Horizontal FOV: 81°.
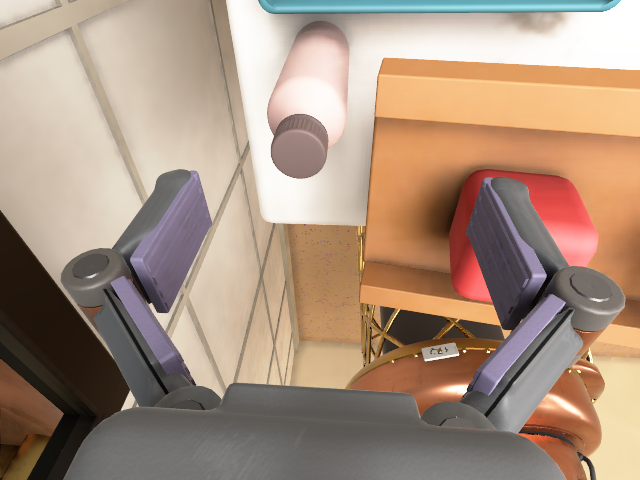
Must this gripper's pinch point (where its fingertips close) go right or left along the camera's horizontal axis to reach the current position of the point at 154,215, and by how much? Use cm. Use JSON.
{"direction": "left", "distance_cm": 5.5}

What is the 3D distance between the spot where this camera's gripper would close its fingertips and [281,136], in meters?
0.03

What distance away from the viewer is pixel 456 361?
46.7 cm

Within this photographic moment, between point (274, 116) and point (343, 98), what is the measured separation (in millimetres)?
32

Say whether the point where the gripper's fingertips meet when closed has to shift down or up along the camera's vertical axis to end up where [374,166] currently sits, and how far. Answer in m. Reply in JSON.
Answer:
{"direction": "up", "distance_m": 0.026}

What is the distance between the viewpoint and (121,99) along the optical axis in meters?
0.43

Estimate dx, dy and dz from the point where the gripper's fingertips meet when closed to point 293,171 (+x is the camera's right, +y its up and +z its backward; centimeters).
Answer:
(-1.7, 1.3, -1.3)

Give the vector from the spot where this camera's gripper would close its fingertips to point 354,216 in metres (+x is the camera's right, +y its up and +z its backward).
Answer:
(0.024, 0.006, -0.193)

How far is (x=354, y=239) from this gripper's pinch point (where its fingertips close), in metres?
1.45

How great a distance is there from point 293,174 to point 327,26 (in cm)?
11.9

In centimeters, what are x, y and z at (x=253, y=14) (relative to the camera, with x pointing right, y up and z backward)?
(-4.0, 13.7, -22.7)

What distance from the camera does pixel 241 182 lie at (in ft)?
3.03

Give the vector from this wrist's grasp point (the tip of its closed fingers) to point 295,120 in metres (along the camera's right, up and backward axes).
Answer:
(-0.015, 0.031, -0.006)

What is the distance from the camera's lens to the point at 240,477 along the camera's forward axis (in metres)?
0.05

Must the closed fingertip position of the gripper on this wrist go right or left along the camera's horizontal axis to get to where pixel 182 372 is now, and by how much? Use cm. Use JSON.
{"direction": "left", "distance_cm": 3.7}

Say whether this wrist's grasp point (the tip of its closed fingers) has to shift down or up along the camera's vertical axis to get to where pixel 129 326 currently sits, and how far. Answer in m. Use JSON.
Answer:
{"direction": "down", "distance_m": 0.033}

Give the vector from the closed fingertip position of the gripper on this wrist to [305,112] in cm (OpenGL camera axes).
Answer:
(-1.2, 3.7, -1.6)

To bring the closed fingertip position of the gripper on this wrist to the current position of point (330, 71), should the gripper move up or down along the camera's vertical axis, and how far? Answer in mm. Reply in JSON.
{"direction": "up", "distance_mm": 62}

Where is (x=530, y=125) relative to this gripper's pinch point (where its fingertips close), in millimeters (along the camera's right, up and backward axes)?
(77, 31, -12)

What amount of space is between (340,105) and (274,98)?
2.8cm
